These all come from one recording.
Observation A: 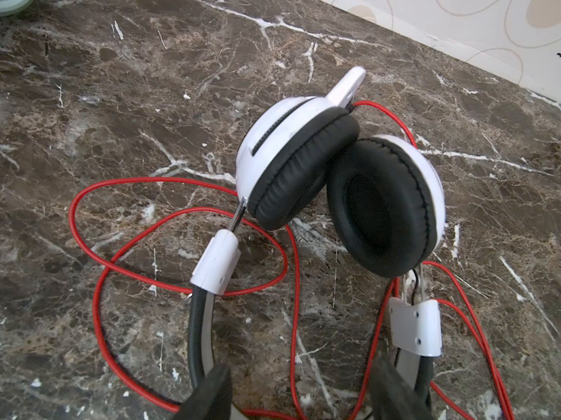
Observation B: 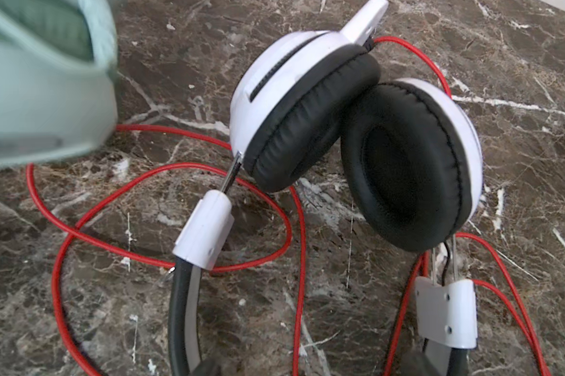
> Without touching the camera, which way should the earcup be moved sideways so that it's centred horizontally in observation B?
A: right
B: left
B: left
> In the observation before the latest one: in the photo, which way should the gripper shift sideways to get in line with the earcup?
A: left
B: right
B: right
